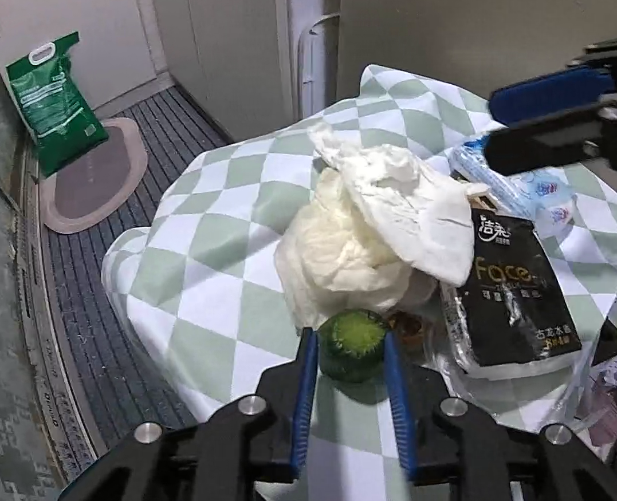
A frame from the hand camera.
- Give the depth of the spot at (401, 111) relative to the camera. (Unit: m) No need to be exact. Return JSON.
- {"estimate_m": 0.22}
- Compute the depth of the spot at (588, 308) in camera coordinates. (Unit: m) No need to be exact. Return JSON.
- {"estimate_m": 0.13}
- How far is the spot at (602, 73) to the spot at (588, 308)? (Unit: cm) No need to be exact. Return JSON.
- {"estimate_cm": 11}
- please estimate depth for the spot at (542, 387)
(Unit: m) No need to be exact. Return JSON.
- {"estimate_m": 0.12}
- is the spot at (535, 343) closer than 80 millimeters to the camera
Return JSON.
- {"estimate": false}
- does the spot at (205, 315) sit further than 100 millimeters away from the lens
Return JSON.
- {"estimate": true}
